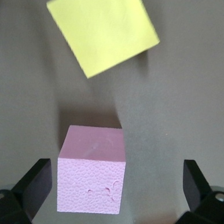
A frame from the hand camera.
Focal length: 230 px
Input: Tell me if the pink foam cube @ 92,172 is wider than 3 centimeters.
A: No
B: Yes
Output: B
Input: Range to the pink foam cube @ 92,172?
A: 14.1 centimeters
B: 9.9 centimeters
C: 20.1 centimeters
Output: C
